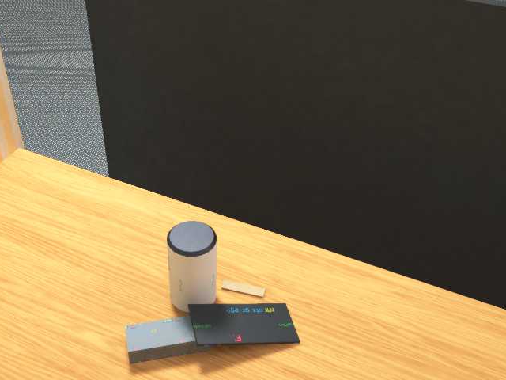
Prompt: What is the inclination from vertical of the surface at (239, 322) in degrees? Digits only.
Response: 77

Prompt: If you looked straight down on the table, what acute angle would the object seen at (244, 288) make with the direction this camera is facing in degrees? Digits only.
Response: 79

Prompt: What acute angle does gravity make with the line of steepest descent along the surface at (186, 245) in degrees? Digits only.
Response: 90

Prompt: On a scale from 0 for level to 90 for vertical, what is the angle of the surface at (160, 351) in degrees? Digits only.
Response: 90

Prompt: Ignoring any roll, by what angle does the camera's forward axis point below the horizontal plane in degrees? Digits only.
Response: 40

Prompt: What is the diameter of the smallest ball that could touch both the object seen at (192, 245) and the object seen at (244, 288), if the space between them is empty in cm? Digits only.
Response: 1.0

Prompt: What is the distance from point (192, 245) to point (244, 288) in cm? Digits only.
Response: 14.2

